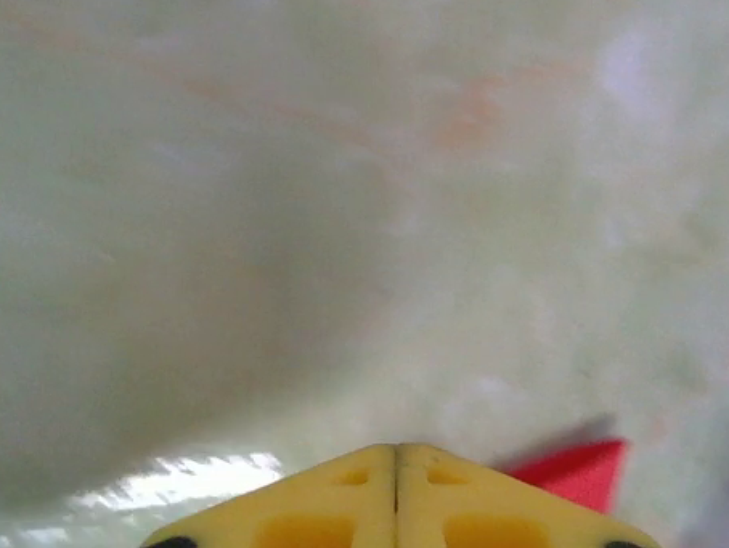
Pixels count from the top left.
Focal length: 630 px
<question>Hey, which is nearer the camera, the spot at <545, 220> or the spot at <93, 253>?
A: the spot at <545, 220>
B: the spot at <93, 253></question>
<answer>B</answer>
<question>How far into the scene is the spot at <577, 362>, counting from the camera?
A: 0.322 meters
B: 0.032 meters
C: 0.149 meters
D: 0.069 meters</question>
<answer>C</answer>
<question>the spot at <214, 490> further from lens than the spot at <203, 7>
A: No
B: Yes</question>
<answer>B</answer>
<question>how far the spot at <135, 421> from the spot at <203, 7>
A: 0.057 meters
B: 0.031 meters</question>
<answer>A</answer>
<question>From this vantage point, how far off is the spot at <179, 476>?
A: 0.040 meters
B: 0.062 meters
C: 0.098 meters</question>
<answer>C</answer>
